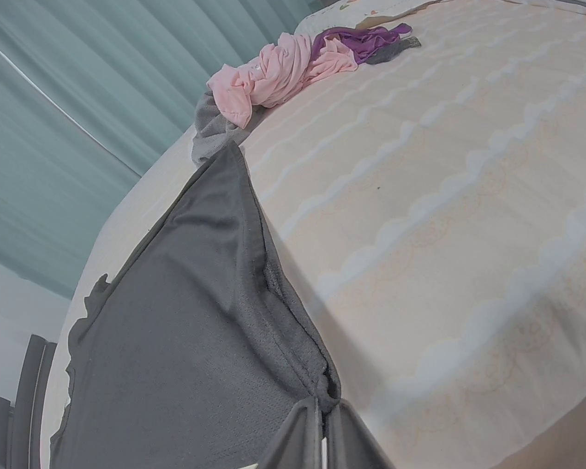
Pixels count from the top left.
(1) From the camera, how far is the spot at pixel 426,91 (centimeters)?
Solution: 22.5 centimeters
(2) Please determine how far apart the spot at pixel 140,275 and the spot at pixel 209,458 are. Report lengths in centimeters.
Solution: 28.4 centimeters
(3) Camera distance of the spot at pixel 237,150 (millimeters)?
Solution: 389 millimeters
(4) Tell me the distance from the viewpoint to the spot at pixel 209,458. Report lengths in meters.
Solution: 0.110 meters
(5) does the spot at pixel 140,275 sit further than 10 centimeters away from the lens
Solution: Yes
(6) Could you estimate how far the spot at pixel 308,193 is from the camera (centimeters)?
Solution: 22.1 centimeters
